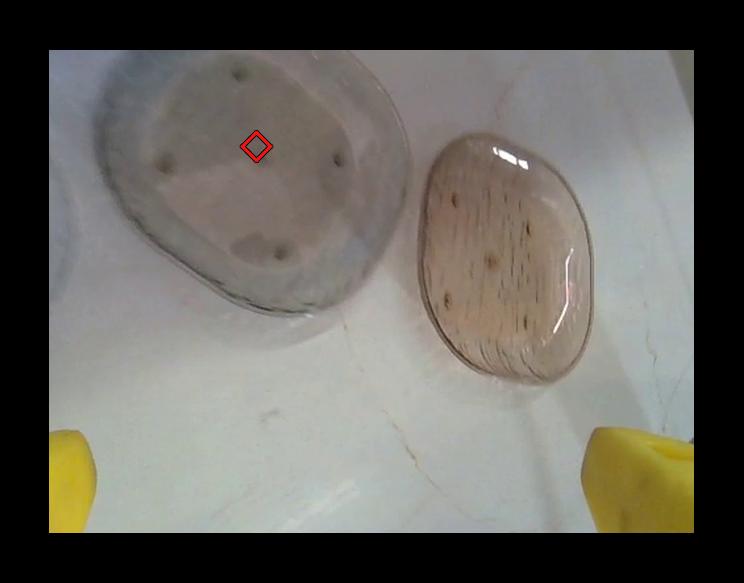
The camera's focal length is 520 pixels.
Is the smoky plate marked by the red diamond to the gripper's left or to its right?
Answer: Left, judging by the image.
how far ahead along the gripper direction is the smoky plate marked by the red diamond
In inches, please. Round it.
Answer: 7 inches in the pointing direction.
